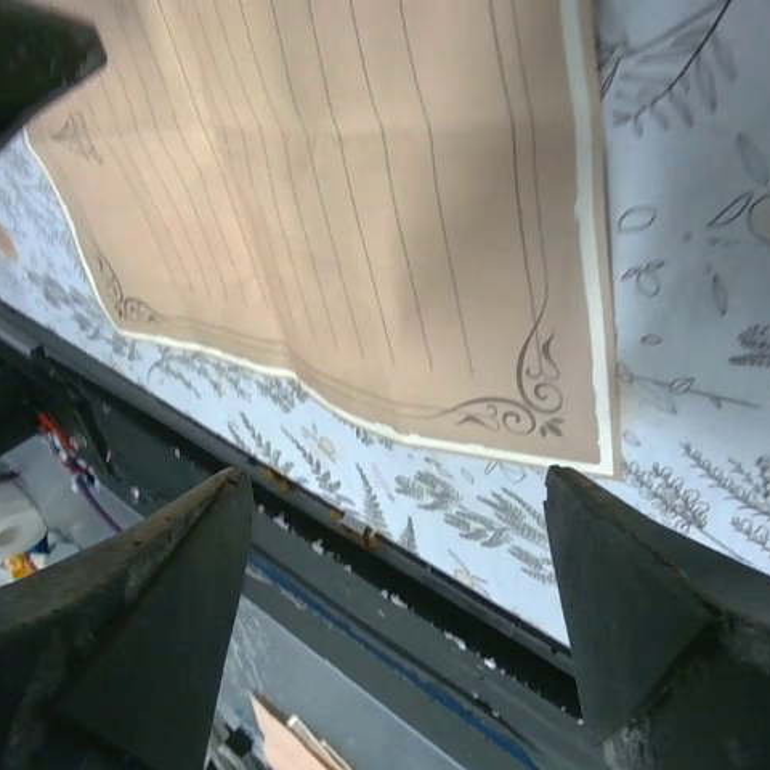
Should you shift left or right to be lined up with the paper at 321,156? left
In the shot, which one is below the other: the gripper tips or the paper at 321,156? the gripper tips
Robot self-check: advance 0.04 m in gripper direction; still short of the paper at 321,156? yes
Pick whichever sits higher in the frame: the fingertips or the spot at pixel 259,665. the fingertips
